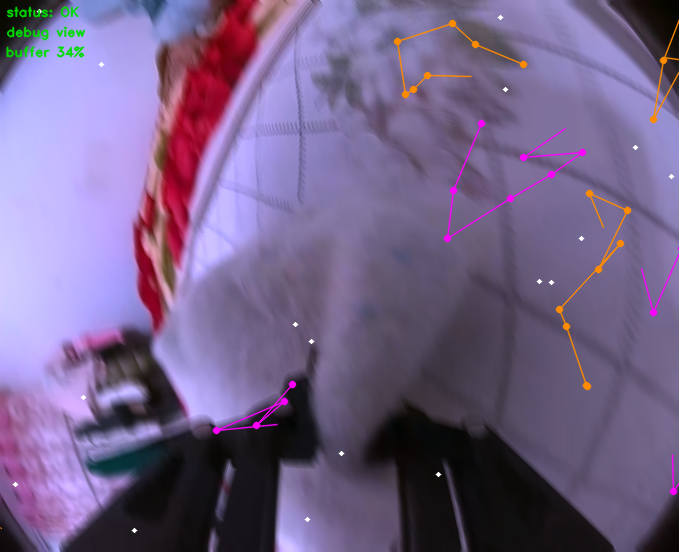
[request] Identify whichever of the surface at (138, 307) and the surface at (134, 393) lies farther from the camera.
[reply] the surface at (138, 307)
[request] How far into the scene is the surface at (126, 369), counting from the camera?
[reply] 111.9 centimeters
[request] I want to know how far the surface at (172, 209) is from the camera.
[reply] 45.4 centimeters
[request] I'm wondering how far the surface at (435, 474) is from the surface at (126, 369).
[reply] 171.9 centimeters
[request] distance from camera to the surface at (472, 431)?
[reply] 6.3 centimeters
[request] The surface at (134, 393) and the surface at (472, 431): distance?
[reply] 163.5 centimeters
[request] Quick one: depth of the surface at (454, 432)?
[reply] 6.5 centimeters
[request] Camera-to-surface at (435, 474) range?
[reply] 5.2 centimeters
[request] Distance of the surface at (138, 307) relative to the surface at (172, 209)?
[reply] 121.9 centimeters
